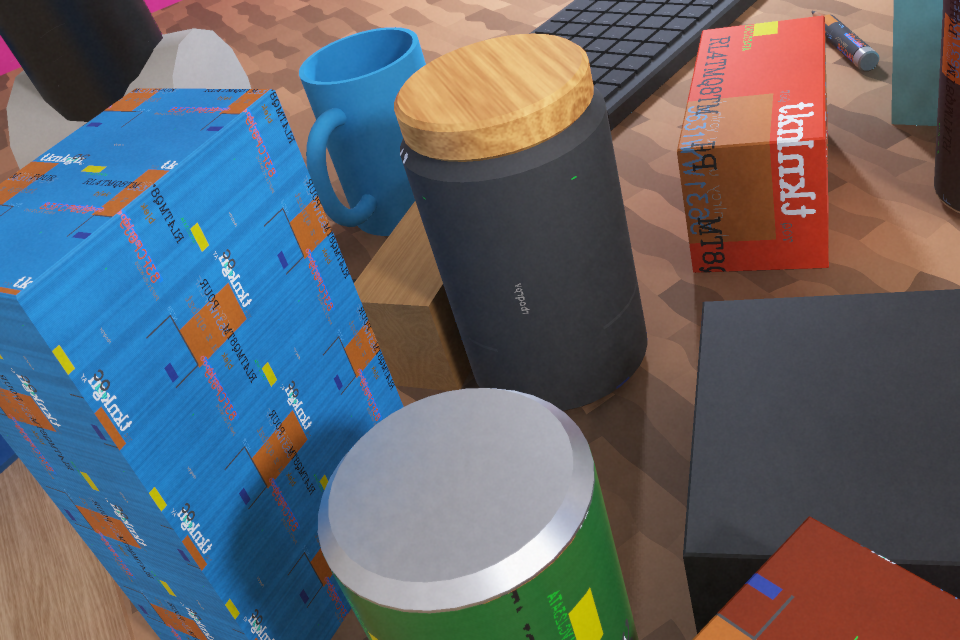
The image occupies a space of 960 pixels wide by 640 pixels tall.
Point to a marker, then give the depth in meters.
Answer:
(849, 43), 0.569 meters

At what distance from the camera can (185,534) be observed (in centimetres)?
27.5

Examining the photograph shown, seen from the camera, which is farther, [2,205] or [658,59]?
[658,59]

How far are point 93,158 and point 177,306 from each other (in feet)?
0.172

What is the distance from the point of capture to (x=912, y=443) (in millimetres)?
282

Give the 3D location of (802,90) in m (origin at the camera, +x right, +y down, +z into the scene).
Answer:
(0.144, -0.102, 0.426)

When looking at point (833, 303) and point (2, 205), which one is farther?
point (833, 303)

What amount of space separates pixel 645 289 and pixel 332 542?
0.272 m

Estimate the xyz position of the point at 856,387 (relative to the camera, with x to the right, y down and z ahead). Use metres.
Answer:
(0.120, 0.021, 0.304)

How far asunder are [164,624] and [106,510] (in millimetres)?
71

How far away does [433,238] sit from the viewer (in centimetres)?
36.6

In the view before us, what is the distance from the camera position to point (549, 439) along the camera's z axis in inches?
8.69

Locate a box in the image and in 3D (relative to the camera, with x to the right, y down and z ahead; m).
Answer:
[757,148], at (0.117, -0.072, 0.403)

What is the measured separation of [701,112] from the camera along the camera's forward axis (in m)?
0.433

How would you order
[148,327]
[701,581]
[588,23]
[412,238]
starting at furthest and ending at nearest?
[588,23] > [412,238] > [701,581] > [148,327]

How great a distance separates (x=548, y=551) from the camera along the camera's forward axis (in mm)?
200

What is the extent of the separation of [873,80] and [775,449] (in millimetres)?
343

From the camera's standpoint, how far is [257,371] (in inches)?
11.48

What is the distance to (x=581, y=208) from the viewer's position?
0.344 metres
